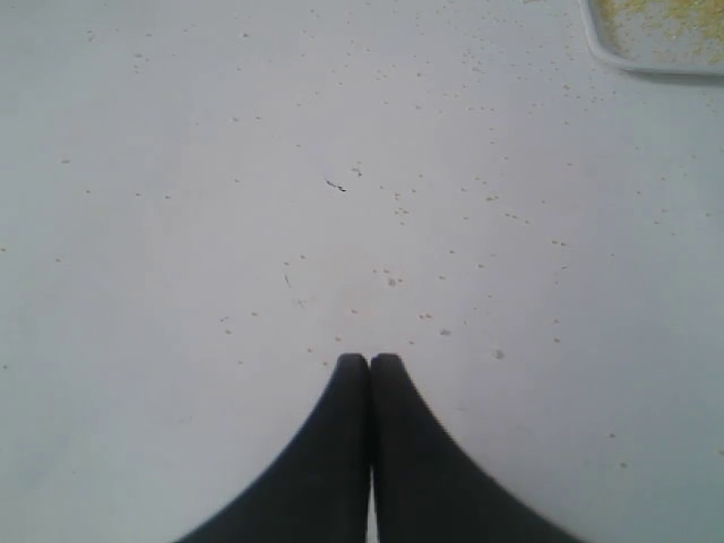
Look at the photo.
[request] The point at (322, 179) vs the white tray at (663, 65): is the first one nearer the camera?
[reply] Yes
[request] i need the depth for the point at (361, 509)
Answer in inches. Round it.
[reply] 3
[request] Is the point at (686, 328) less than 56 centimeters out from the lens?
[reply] Yes
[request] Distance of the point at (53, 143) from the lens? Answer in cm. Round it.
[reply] 35
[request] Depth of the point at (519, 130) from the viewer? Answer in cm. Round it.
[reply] 34
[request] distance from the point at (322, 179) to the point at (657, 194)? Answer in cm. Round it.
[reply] 18
